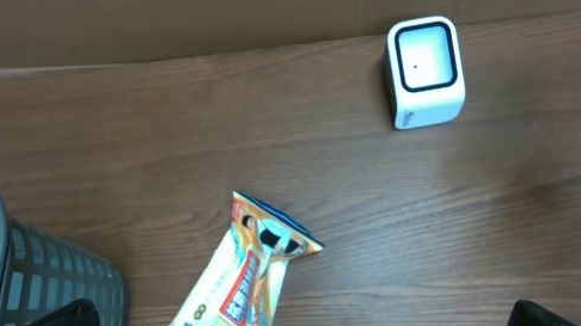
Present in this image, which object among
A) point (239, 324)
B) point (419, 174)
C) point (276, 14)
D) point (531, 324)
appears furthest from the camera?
point (276, 14)

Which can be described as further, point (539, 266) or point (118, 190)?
point (118, 190)

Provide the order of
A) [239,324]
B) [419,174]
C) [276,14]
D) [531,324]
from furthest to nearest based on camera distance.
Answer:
1. [276,14]
2. [419,174]
3. [239,324]
4. [531,324]

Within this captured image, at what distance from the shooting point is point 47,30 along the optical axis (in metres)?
0.607

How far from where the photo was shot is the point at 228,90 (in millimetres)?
608

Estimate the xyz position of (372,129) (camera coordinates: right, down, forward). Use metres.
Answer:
(0.118, -0.048, 0.560)

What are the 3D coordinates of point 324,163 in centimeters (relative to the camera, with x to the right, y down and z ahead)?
(4.8, 0.0, 55.0)

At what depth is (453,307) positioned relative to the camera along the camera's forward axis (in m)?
0.468

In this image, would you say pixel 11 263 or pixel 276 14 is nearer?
pixel 11 263

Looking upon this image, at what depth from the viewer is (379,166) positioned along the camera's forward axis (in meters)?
0.540

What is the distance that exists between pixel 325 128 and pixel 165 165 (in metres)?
0.241

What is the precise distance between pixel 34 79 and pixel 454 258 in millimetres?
709

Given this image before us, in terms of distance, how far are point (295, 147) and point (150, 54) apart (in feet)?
0.995

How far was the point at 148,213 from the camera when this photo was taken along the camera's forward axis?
0.550 m

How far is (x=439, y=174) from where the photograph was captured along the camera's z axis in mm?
527

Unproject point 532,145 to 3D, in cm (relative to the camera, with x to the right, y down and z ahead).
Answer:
(33.3, -2.5, 52.9)

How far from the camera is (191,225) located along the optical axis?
0.538 metres

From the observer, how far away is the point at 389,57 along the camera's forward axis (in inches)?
20.12

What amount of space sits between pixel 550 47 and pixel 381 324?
0.475 metres

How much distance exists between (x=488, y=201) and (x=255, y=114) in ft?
1.143

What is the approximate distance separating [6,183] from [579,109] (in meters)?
0.845

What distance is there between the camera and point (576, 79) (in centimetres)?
55.6

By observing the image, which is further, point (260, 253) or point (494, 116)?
point (494, 116)
